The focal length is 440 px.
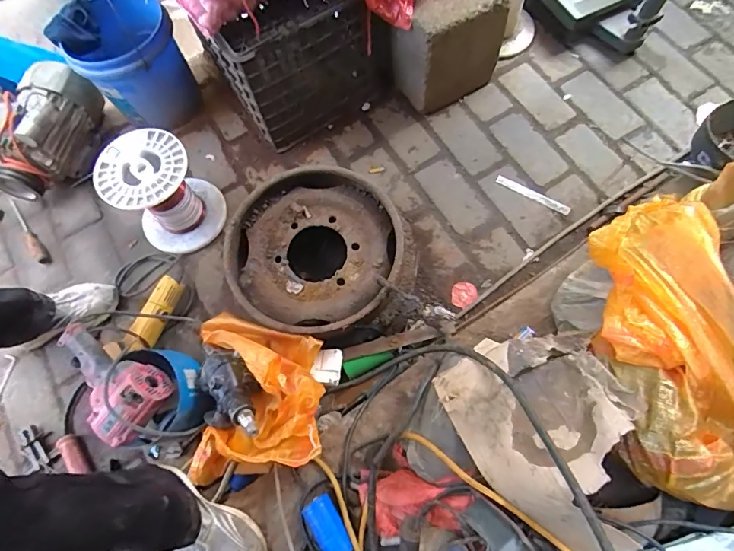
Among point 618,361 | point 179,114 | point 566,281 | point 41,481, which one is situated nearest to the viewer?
point 41,481

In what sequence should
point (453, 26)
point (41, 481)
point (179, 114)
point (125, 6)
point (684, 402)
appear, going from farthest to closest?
point (179, 114)
point (125, 6)
point (453, 26)
point (684, 402)
point (41, 481)

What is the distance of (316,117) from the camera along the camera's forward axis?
1.297 metres

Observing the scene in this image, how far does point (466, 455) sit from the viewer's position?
0.687 m

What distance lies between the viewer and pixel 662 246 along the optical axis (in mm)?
709

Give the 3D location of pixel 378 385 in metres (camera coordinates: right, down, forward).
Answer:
(0.025, 0.240, 0.971)

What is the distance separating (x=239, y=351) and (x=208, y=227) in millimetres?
439

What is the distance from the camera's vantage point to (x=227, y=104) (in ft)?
4.459

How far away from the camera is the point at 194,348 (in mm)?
1117

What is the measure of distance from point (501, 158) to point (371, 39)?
463 millimetres

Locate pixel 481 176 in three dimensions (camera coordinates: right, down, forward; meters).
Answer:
(0.309, -0.269, 1.204)

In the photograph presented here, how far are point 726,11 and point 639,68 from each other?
0.326 meters

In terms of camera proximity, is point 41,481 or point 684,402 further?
point 684,402

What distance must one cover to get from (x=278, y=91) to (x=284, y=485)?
0.963 metres

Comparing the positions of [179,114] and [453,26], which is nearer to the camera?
[453,26]

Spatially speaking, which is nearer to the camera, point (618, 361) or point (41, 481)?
point (41, 481)

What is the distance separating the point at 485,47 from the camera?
1.148 metres

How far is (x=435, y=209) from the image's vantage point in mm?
1166

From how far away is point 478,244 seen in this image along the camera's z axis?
112.6 cm

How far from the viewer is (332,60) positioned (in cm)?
129.9

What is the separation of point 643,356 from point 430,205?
0.649 meters

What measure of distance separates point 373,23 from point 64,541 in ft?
3.869

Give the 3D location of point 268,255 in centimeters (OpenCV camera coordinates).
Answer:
(-22.8, -4.6, 102.5)
